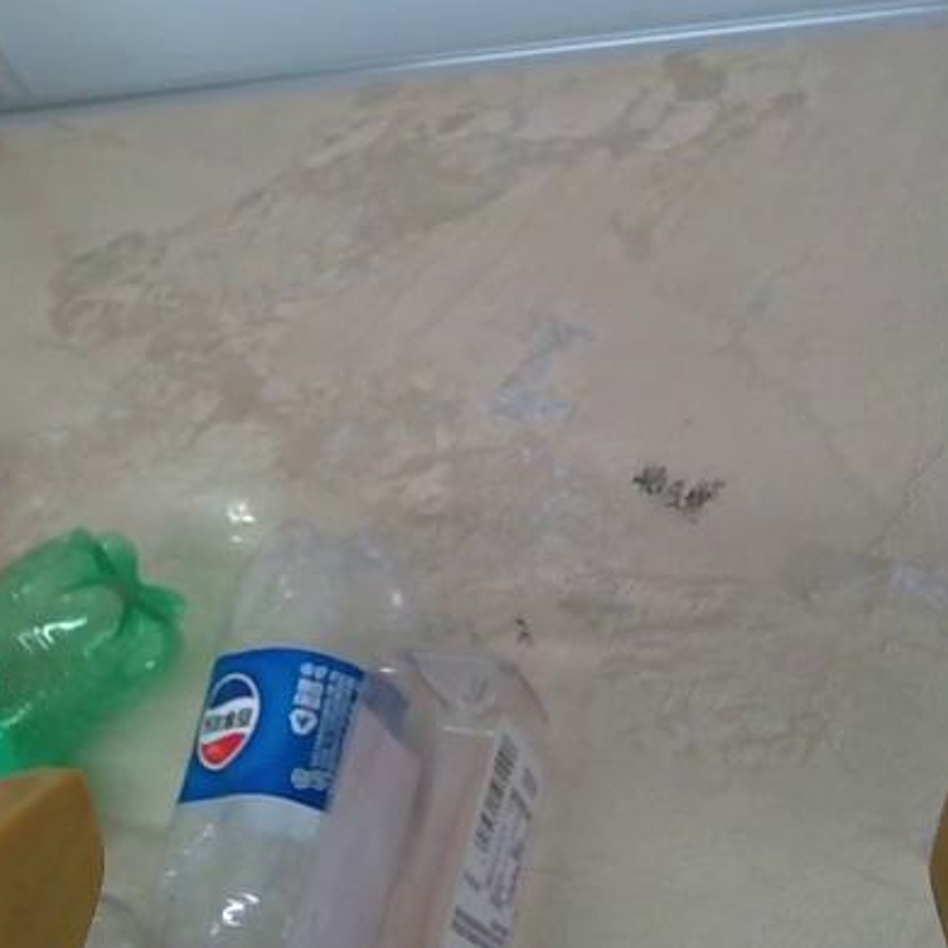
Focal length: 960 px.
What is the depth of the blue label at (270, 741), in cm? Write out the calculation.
Physical size ≈ 3.9 cm
Edge pixels: (257, 793), (295, 650)
Size in the image = √((295 - 257)² + (793 - 650)²) = 148 px
Distance = focal length · physical size / size in the image = 960 · 3.9 / 148 = 25.3 cm
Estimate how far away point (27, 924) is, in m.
0.08
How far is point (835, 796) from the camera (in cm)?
26.8
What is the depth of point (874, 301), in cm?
36.4
